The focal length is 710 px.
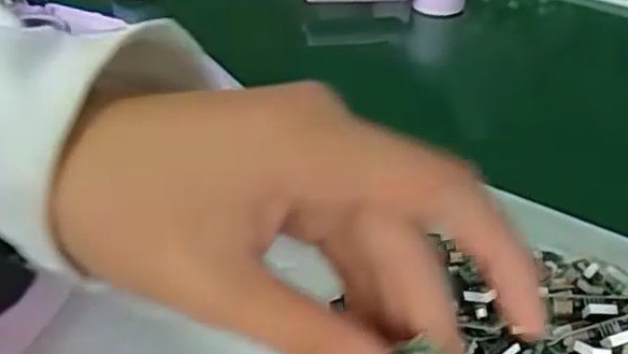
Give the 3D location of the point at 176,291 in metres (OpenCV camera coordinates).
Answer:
(-0.038, 0.032, 0.197)

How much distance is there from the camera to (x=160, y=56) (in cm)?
23.8

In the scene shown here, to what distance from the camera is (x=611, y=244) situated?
0.427 m

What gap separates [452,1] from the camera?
716mm

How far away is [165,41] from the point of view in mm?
232

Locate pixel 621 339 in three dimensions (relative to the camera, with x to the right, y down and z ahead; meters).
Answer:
(0.121, 0.064, 0.270)

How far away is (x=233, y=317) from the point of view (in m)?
0.199

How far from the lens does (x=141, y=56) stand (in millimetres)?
238

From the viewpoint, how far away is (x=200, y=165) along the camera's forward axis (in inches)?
7.27

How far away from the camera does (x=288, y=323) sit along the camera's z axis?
7.73 inches

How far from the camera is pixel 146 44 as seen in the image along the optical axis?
23.4 cm

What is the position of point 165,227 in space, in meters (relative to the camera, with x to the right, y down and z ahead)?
(-0.039, 0.014, 0.191)
